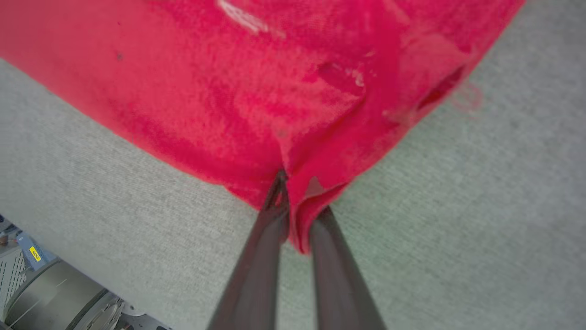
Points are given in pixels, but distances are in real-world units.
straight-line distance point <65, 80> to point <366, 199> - 14.5 cm
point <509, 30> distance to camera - 7.5 cm
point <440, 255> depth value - 9.9 cm
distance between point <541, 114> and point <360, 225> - 8.2 cm
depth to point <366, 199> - 9.7 cm
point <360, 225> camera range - 10.1 cm
